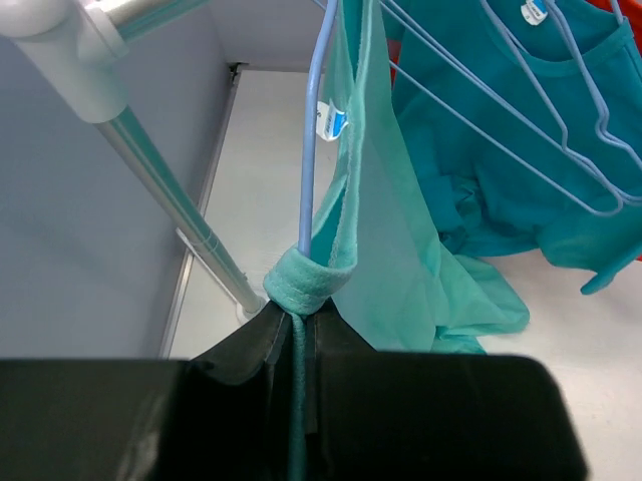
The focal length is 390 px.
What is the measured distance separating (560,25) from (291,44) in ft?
1.57

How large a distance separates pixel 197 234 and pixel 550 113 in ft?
1.23

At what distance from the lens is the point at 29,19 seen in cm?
13.2

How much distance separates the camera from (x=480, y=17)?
0.42 meters

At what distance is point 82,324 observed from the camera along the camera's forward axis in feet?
1.37

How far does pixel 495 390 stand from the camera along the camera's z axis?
33mm

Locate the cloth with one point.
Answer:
[391, 241]

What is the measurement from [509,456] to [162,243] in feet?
1.96

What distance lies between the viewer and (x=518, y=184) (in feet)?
1.67

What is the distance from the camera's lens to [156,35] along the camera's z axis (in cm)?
51.3

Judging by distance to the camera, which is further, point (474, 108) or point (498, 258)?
point (498, 258)

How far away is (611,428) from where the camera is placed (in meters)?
0.49

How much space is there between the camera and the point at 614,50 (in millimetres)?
319

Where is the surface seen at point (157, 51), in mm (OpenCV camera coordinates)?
(-212, -261, 519)

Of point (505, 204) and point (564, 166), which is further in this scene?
point (505, 204)

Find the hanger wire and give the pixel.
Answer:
(306, 171)

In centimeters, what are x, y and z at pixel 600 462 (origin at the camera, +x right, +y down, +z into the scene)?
(34.7, 26.4, 47.4)

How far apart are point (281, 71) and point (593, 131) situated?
55.5cm

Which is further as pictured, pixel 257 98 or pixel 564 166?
pixel 257 98
